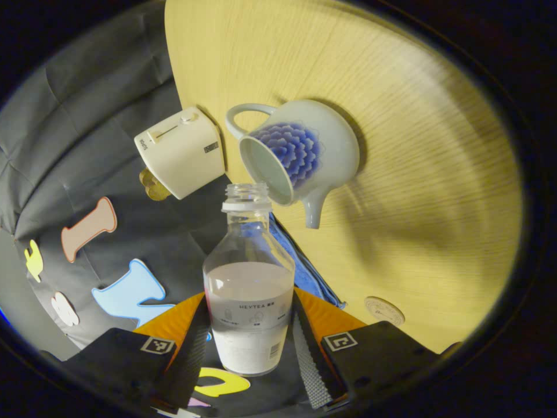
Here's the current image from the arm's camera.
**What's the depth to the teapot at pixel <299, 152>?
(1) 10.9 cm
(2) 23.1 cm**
(1)

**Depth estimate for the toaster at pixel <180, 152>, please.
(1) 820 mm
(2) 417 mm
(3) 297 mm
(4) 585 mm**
(3)

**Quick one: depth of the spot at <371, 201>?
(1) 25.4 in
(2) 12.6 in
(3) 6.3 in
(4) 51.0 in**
(3)

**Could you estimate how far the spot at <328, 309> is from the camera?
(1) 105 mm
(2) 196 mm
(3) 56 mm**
(1)

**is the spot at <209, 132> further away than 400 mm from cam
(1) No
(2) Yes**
(1)

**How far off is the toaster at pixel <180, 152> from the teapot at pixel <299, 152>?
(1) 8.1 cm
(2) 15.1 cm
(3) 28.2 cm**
(3)

